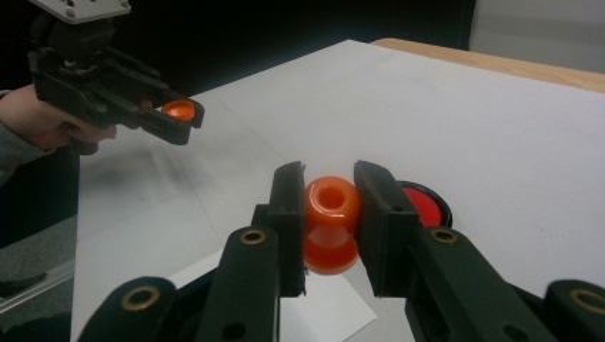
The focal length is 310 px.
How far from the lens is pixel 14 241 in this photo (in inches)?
45.30

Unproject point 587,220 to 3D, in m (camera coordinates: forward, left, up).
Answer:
(0.202, -0.187, -0.033)

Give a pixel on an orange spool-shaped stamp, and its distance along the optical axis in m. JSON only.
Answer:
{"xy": [330, 221], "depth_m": 0.089}

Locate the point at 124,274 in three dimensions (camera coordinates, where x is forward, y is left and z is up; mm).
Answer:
(234, 134, -79)

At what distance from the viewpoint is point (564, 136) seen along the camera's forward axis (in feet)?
0.897

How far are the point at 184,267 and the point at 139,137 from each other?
254 millimetres

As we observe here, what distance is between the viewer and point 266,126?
381 mm

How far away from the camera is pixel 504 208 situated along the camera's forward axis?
0.221 metres

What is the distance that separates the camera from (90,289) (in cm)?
22.7

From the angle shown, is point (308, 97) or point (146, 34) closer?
point (308, 97)

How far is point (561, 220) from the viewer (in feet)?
0.672

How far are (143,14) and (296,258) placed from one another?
1.706ft

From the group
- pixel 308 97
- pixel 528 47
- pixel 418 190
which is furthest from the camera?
pixel 528 47

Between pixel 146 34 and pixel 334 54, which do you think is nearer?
pixel 146 34

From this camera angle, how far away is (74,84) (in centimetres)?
24.5

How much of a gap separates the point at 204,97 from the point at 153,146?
13.3cm

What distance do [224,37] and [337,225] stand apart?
21.53 inches

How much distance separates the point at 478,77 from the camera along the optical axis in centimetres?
39.1
